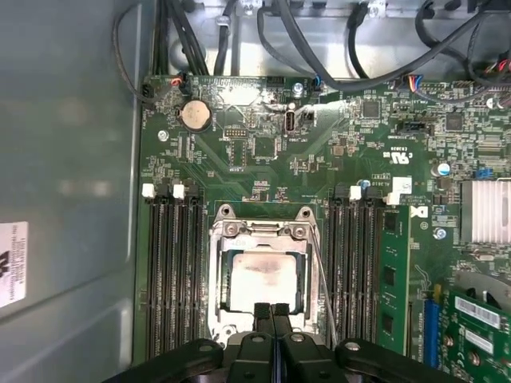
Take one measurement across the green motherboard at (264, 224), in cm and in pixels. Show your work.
Real size ≈ 22.9 cm
Edges: (138, 220), (476, 232)
Size in pixels = √((476 − 138)² + (232 − 220)²) = 338 px
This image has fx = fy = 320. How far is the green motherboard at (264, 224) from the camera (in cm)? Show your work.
Depth = focal length × real size ÷ size in pixels = 320 × 22.9 ÷ 338 = 21.7 cm
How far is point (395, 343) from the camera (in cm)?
19.1
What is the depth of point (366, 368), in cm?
10.0
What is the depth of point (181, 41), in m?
0.235
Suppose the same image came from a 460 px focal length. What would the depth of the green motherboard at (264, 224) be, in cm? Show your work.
Depth = focal length × real size ÷ size in pixels = 460 × 22.9 ÷ 338 = 31.2 cm
